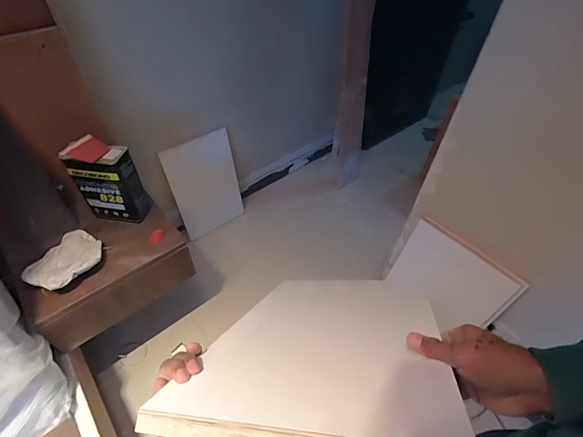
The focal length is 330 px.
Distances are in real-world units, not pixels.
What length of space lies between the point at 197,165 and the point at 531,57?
49.38 inches

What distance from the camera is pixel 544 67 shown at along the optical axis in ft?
2.780

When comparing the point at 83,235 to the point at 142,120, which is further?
the point at 142,120

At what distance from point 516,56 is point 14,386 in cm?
139.5

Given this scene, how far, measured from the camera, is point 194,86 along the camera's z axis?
120.8cm

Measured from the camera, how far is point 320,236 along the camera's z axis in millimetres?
1929

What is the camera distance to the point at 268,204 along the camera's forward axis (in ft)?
6.005

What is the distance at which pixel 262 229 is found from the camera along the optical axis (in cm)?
184.8

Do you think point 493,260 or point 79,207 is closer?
point 493,260

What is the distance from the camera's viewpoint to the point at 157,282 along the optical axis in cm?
107.0

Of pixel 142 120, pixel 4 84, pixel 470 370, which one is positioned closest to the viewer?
pixel 470 370

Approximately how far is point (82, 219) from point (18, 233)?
0.159 m

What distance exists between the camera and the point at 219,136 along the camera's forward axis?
1463 mm

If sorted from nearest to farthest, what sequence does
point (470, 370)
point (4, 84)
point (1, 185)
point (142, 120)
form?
point (470, 370) < point (4, 84) < point (1, 185) < point (142, 120)

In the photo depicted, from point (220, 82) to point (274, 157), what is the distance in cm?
63.8

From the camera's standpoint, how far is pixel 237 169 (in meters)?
1.663

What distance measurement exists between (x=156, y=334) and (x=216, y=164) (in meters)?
0.789

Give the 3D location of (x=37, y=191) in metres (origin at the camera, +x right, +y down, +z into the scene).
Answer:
(-0.751, -0.080, 0.963)

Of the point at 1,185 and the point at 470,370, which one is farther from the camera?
the point at 1,185

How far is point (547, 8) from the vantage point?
71.4cm

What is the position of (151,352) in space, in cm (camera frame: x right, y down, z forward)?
(-54.1, 51.9, 125.6)

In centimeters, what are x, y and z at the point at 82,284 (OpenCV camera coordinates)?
(-56.4, 17.8, 87.6)

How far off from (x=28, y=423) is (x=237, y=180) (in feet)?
3.932
